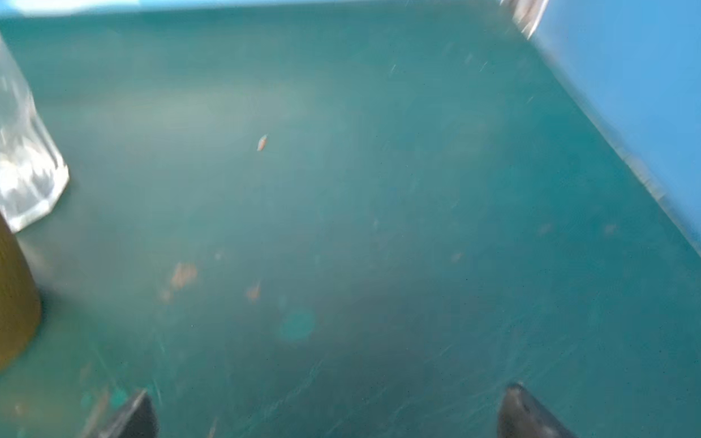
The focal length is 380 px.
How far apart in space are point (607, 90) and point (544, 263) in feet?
0.64

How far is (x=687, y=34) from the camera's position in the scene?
0.28 meters

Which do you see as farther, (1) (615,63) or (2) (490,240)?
(1) (615,63)

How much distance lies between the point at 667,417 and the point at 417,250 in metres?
0.13

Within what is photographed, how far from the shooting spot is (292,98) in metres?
0.29

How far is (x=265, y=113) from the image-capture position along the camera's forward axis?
0.930 ft

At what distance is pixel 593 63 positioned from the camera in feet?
1.15

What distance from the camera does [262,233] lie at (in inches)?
8.83

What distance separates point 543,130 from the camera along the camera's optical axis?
0.972ft

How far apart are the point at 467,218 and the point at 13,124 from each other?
0.26m

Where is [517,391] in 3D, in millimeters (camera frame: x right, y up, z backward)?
(39, -38, -98)

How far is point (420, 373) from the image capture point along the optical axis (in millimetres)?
191

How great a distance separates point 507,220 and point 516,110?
4.17 inches

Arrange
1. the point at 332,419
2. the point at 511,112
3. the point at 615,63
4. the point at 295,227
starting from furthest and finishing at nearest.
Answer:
the point at 615,63
the point at 511,112
the point at 295,227
the point at 332,419

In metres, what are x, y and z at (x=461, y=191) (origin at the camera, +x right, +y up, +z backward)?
(0.071, 0.018, -0.256)

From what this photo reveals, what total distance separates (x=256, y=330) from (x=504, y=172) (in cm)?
18.7

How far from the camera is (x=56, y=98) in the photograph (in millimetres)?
274

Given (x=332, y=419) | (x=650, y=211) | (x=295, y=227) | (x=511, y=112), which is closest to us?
(x=332, y=419)

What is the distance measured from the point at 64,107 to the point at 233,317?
0.22 meters

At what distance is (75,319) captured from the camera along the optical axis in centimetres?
18.7

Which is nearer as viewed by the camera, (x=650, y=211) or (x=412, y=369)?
(x=412, y=369)

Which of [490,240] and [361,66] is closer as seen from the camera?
[490,240]

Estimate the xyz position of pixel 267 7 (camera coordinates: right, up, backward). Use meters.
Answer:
(-0.085, 0.201, -0.369)
